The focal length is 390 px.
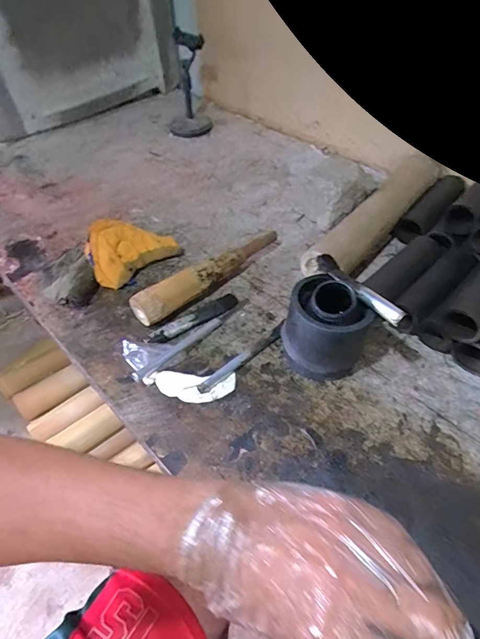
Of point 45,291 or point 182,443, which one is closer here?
point 182,443

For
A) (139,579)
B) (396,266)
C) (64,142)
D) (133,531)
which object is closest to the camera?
(133,531)

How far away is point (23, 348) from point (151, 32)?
0.999m

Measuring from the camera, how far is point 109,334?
582 millimetres

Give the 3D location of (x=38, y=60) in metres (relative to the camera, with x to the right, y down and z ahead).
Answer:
(-0.486, -0.626, 0.965)

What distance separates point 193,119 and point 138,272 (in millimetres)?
586

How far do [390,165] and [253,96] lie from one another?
1.385 ft

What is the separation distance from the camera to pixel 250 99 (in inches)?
41.08

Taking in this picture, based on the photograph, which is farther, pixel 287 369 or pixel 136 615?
pixel 287 369

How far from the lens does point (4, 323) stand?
4.216ft

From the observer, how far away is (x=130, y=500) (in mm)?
239

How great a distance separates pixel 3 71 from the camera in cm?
90.0

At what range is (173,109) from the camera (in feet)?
3.595

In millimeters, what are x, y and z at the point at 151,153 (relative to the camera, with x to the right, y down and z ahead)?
(-211, -396, 951)

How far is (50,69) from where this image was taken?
990mm

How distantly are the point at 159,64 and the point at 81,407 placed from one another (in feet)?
3.224

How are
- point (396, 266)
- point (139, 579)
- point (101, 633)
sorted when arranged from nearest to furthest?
point (101, 633) < point (139, 579) < point (396, 266)

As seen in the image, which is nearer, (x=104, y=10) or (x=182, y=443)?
(x=182, y=443)

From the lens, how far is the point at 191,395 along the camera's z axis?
50.1cm

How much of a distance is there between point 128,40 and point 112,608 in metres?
1.257

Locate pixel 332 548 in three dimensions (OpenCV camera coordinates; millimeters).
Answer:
(48, 119, 201)

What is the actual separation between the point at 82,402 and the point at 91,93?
32.26 inches

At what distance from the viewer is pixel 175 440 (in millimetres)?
470
